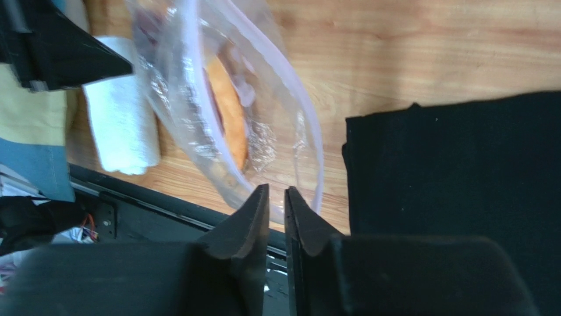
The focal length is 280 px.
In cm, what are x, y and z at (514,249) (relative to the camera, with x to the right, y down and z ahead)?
(22.2, 8.6, 26.0)

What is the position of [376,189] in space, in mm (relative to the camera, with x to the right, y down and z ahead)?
(107, 35, 302)

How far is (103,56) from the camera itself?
0.284 m

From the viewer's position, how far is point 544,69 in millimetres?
241

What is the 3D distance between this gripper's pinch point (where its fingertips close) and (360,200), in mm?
188

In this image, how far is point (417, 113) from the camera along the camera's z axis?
27.9cm

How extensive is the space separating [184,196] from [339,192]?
24.4 centimetres

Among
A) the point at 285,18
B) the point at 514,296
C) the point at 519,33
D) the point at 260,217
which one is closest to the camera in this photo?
the point at 514,296

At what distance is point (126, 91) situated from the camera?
378 millimetres

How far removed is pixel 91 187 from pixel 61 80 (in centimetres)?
34.5

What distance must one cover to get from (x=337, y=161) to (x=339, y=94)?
0.076 m

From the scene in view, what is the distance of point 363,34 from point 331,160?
141mm

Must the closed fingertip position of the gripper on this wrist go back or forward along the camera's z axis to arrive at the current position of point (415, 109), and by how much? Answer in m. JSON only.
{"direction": "forward", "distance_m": 0.131}

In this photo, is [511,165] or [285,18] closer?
[511,165]

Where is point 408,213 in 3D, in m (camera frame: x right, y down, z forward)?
(0.137, 0.059, 0.293)

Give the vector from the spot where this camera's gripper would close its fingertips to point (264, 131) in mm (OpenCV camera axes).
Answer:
(-14, -50, 210)

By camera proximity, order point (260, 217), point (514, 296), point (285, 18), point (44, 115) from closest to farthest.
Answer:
1. point (514, 296)
2. point (260, 217)
3. point (285, 18)
4. point (44, 115)

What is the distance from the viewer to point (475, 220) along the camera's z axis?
0.269 meters

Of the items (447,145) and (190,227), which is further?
(190,227)

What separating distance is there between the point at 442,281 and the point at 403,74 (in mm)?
297

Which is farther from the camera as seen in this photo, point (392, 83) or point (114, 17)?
point (114, 17)

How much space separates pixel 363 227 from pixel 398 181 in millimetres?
64

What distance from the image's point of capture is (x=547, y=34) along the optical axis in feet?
0.778

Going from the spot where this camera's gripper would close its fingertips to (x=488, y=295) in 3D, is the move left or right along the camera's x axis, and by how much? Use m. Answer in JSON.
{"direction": "right", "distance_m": 0.023}

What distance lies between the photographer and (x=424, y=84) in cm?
28.1

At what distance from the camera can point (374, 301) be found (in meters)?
0.029

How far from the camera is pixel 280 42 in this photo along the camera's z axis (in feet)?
1.092
